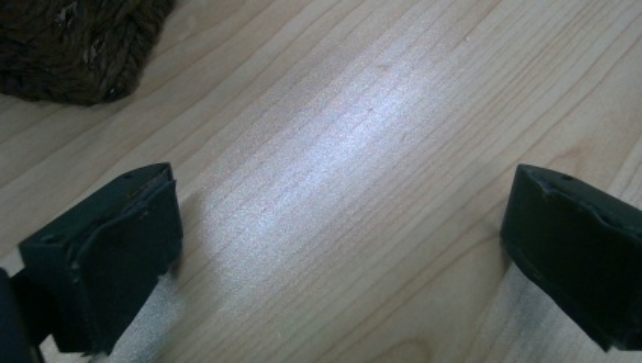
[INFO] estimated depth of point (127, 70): 106 mm
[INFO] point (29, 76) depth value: 93 mm
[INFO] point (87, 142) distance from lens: 104 mm
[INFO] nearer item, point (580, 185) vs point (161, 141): Point (580, 185)
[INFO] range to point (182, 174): 101 mm
